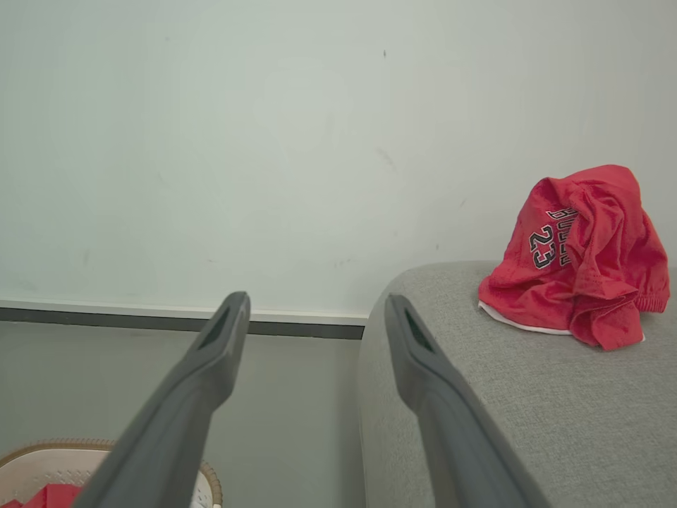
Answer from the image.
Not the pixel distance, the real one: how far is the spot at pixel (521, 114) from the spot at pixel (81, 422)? roughly 95.7 centimeters
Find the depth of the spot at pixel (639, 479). roughly 19.8 centimeters
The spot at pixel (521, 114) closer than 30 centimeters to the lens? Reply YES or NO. NO
